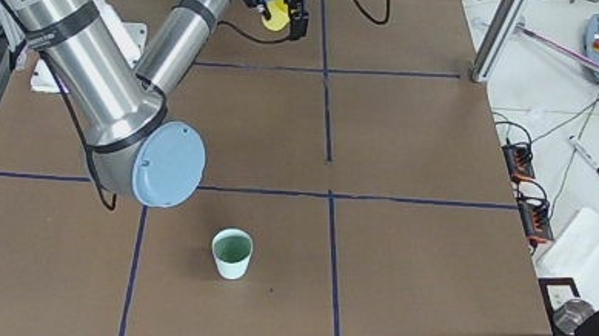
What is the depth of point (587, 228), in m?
1.295
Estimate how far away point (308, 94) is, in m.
1.415
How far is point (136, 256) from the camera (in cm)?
115.3
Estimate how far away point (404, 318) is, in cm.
107.9
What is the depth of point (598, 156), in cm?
144.2
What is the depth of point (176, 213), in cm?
120.9
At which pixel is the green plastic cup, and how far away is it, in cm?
(231, 247), 112.5 cm
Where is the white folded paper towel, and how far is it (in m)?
(576, 252), 1.262 m
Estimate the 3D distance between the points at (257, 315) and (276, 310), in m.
0.037
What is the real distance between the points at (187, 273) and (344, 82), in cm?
66.8
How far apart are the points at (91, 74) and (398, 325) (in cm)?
72.2
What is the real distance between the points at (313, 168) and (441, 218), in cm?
29.2
